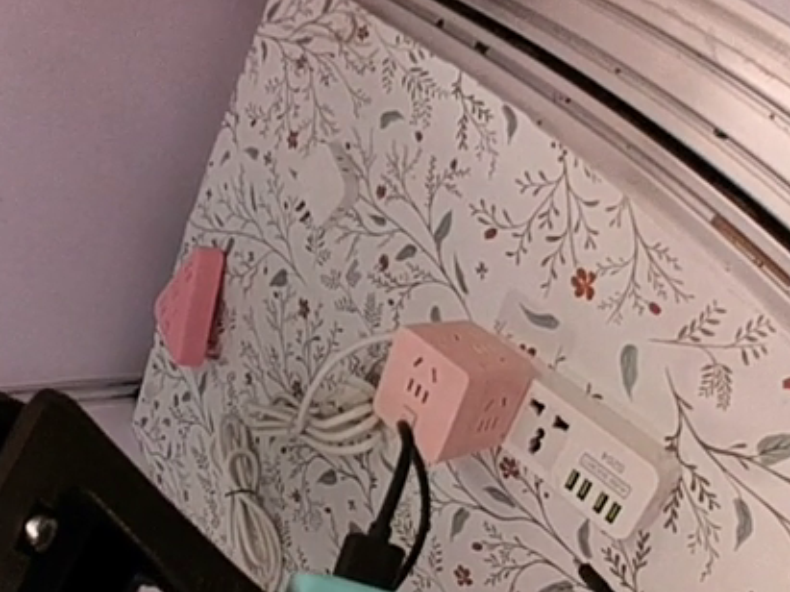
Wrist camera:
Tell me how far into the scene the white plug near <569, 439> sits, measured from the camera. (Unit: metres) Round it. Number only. 0.35
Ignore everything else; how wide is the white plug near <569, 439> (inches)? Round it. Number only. 2
